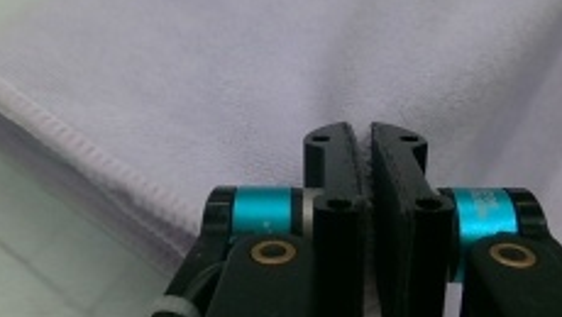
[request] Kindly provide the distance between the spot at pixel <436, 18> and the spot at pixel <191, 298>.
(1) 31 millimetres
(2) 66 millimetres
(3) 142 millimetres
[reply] (3) 142 millimetres
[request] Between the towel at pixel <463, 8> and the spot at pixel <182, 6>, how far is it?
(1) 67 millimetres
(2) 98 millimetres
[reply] (2) 98 millimetres
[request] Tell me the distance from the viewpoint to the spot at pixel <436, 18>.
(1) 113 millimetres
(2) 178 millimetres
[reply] (2) 178 millimetres
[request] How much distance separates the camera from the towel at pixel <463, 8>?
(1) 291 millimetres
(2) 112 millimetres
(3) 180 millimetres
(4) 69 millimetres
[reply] (3) 180 millimetres
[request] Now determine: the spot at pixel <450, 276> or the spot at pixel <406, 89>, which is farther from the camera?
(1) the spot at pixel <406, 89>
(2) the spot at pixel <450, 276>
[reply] (1) the spot at pixel <406, 89>
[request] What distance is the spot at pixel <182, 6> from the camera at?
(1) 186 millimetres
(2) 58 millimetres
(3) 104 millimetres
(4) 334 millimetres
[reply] (1) 186 millimetres
